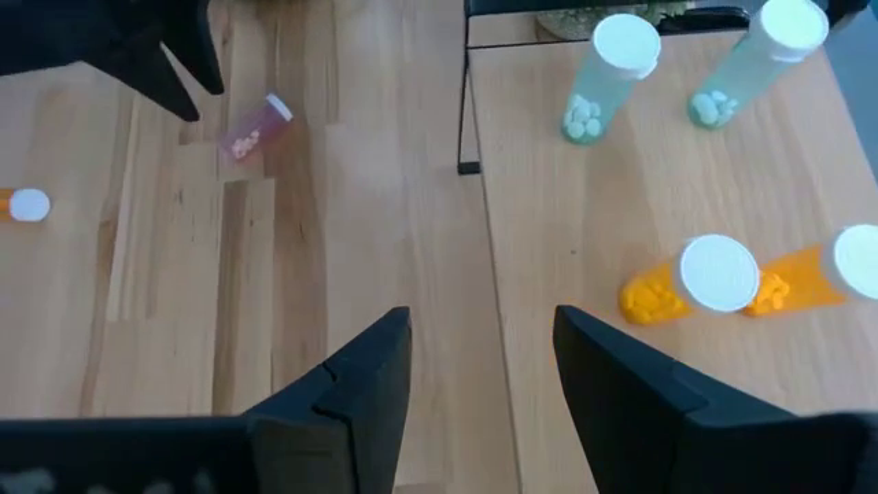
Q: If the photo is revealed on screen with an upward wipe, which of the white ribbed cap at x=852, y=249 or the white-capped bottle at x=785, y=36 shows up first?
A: The white ribbed cap
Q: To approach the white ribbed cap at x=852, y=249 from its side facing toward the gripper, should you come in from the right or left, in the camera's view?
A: Left
